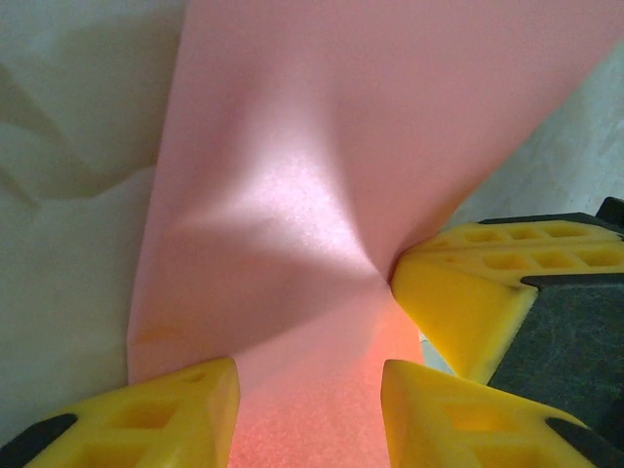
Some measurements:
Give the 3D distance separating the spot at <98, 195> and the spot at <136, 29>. around 2.8 cm
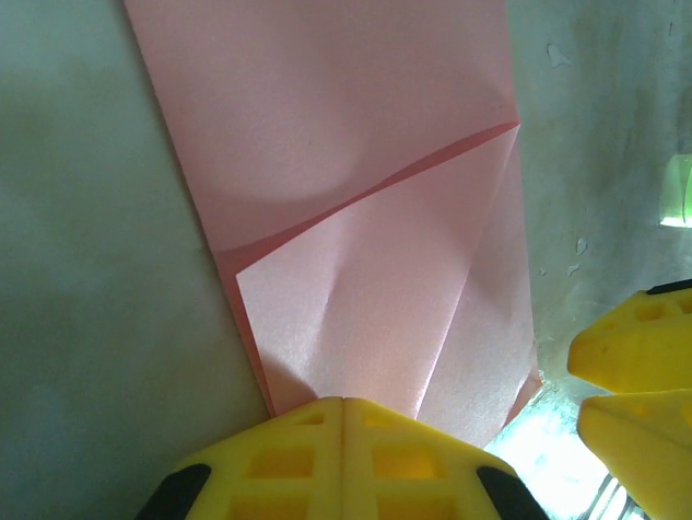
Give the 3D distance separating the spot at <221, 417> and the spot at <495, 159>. around 9.7 cm
